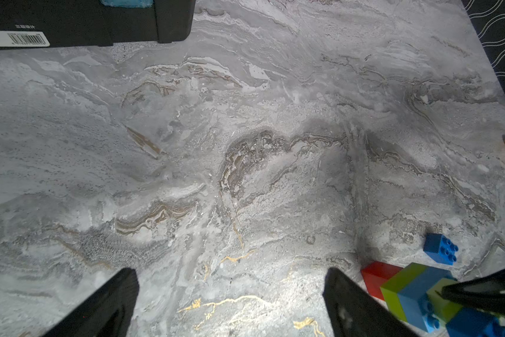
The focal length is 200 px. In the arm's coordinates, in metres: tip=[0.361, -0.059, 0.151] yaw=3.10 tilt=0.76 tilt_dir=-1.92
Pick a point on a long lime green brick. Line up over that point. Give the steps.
Long lime green brick: at (413, 269)
Going straight down, the gripper lands at: (198, 245)
Error right in the image ≈ 0.257 m
Error up in the image ≈ -0.029 m
Image right, in the arm's axes = (cos(yaw), sin(yaw)) = (cos(3.10), sin(3.10)) = (-0.999, 0.042)
Image up, in the arm's axes = (-sin(yaw), cos(yaw)) = (-0.042, -0.999)
Move = error right × image right + error up × image up = 0.257 × (-0.999, 0.042) + (-0.029) × (-0.042, -0.999) = (-0.256, 0.040) m
Goal = tip + move = (0.361, -0.059) + (-0.256, 0.040) = (0.105, -0.019) m
Length of the move = √((-0.256)² + 0.040²) = 0.259 m
Lined up before moving (within 0.02 m)? 0.259 ≥ 0.02, so no
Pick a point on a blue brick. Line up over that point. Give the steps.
Blue brick: at (439, 248)
Going straight down, the gripper lands at: (198, 245)
Error right in the image ≈ 0.364 m
Error up in the image ≈ -0.014 m
Image right, in the arm's axes = (cos(yaw), sin(yaw)) = (cos(3.10), sin(3.10)) = (-0.999, 0.042)
Image up, in the arm's axes = (-sin(yaw), cos(yaw)) = (-0.042, -0.999)
Move = error right × image right + error up × image up = 0.364 × (-0.999, 0.042) + (-0.014) × (-0.042, -0.999) = (-0.363, 0.029) m
Goal = tip + move = (0.361, -0.059) + (-0.363, 0.029) = (-0.002, -0.030) m
Length of the move = √((-0.363)² + 0.029²) = 0.364 m
Lined up before moving (within 0.02 m)? 0.364 ≥ 0.02, so no
